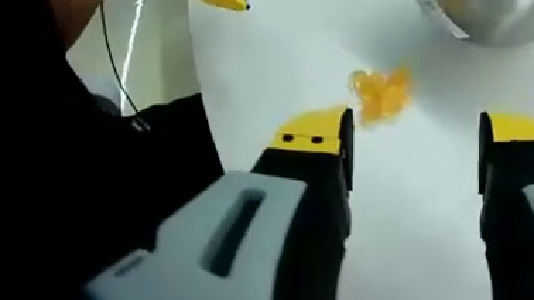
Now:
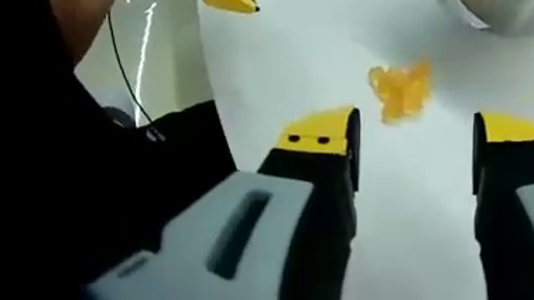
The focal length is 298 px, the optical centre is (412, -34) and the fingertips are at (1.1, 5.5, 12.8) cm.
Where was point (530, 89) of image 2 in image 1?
[508, 100]
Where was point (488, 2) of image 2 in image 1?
[469, 13]
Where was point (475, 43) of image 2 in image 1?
[455, 52]
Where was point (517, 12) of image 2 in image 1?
[498, 23]
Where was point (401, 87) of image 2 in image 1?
[380, 92]
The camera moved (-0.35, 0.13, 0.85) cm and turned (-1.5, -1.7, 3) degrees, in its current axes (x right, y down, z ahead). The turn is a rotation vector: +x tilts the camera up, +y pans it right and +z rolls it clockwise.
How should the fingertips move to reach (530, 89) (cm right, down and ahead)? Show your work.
In image 1: (508, 100)
Lens distortion: too large to triangulate
Estimated depth ≈ 20.8 cm
Right of the camera ≈ 9.3 cm
Down from the camera ≈ 9.7 cm
From the fingertips = (right, down, depth) − fingertips = (9.3, 9.7, 20.8) − (1.1, 5.5, 12.8) = (8.2, 4.2, 8.0) cm
Would the fingertips close on that exact spot? no
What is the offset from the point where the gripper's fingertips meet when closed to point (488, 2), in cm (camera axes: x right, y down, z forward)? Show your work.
In image 1: (469, 13)
Lens distortion: small
With the camera's turn undone = (469, 13) rotated by (1.5, 1.7, -3) degrees = (480, 2)
Parallax in x = 480 − 488 = -8 px, too small to triangulate
Estimated depth ≈ 21.2 cm
Right of the camera = (x − centre x) × depth / focal length = (488 − 412) × 21.2 / 298 = 5.4 cm
Down from the camera = (y − centre y) × depth / focal length = (2 − (-34)) × 21.2 / 298 = 2.6 cm
From the fingertips = (right, down, depth) − fingertips = (5.4, 2.6, 21.2) − (1.1, 5.5, 12.8) = (4.3, -2.9, 8.4) cm
Would the fingertips close on that exact spot? no
